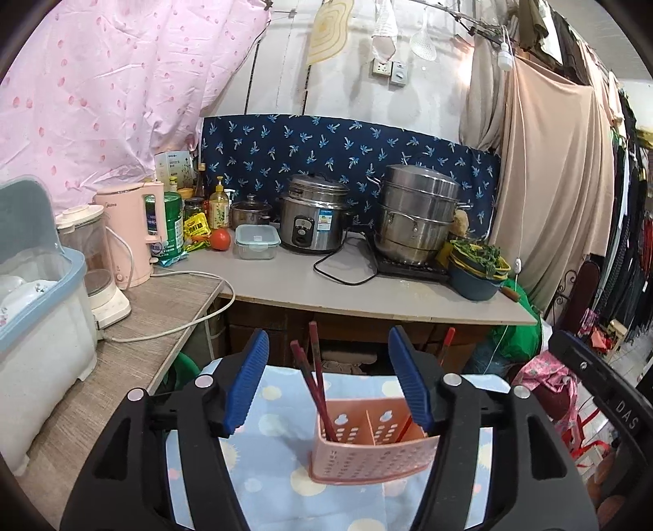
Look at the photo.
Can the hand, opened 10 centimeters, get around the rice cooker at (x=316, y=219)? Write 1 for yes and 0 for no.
0
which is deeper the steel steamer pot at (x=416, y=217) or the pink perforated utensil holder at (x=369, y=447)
The more distant is the steel steamer pot.
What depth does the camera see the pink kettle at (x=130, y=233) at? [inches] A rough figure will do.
It's about 18 inches away.
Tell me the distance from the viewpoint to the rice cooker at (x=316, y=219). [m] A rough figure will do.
0.83 meters.
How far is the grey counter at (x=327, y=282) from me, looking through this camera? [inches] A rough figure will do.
The depth is 29 inches.
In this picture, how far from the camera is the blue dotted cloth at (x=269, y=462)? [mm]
Around 274 millimeters.
